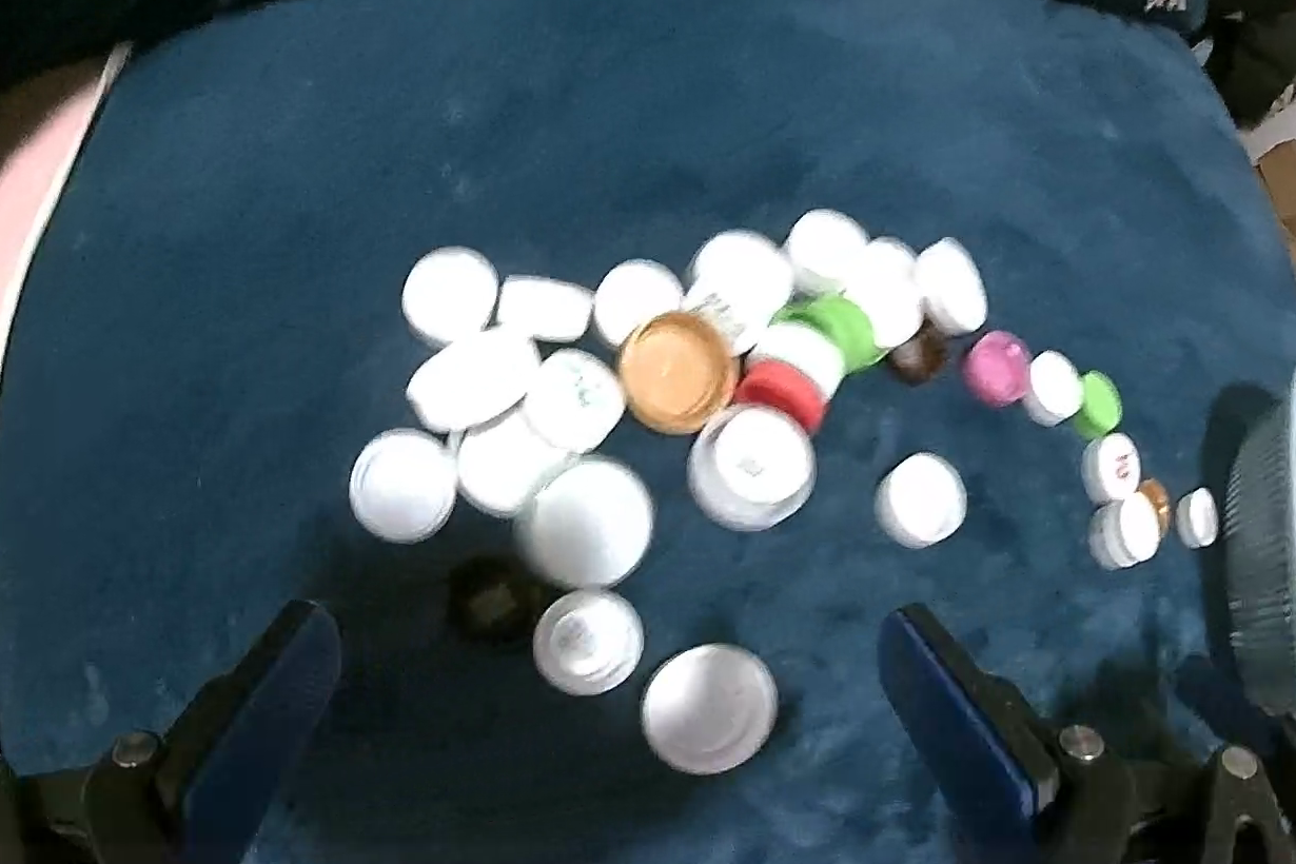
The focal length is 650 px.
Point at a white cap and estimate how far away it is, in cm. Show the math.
Position in the image: (404, 471)
Edges: (401, 429), (401, 543)
Size in the image = 543 - 429 = 114 px
Physical size ≈ 3.5 cm
Depth = focal length × physical size / size in the image = 650 × 3.5 / 114 = 20.0 cm
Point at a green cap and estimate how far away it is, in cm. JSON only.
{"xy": [1100, 400], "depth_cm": 24.1}
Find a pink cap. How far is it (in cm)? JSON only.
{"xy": [995, 367], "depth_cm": 23.9}
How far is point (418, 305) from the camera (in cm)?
20.6
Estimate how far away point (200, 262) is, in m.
0.213
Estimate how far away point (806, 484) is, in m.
0.203
